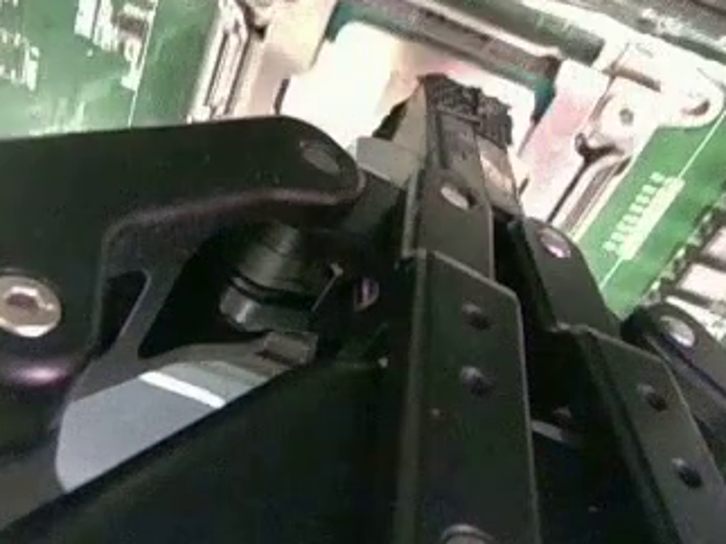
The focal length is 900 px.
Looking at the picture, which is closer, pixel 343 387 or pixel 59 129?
pixel 343 387

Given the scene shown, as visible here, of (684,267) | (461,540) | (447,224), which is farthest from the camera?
(684,267)

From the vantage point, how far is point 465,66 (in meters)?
0.16

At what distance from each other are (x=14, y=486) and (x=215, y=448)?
1.5 cm

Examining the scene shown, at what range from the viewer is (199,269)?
107mm

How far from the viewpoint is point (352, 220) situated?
0.11m

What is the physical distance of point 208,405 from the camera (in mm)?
228

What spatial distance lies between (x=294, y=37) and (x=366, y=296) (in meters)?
0.07

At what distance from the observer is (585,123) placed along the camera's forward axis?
0.16 metres

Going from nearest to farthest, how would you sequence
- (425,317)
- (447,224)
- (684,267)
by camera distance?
1. (425,317)
2. (447,224)
3. (684,267)

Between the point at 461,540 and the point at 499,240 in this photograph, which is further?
the point at 499,240

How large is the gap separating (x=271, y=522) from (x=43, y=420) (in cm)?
1.9

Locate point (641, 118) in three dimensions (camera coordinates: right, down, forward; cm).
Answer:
(5.2, -2.8, 16.3)

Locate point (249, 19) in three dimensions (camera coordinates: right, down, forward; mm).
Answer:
(-21, -46, 162)

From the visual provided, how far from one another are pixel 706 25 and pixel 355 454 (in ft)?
0.36

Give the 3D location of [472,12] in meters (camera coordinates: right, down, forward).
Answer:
(0.019, -0.046, 0.154)

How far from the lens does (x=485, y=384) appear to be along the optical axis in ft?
0.28

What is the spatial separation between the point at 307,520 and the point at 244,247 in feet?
0.14

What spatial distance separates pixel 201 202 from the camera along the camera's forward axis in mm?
93

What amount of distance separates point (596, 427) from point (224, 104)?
108 millimetres

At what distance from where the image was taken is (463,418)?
7.8cm

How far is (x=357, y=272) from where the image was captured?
11.2 centimetres

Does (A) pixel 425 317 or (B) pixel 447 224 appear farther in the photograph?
(B) pixel 447 224
